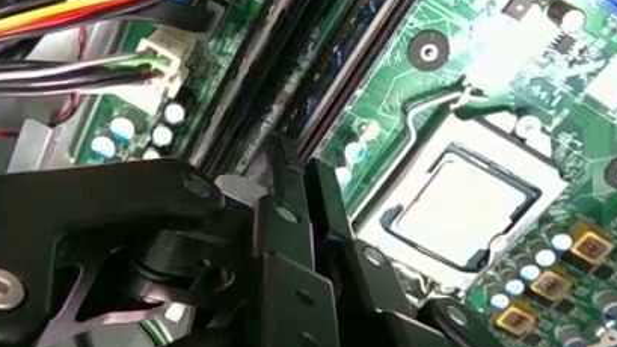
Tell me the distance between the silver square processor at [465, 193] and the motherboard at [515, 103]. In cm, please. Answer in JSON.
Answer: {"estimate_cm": 3.1}
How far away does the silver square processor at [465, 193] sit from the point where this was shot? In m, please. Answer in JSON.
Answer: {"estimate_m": 0.189}
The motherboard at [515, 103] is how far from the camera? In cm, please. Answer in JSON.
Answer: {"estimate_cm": 17.8}
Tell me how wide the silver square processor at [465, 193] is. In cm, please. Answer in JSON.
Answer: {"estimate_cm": 5.4}
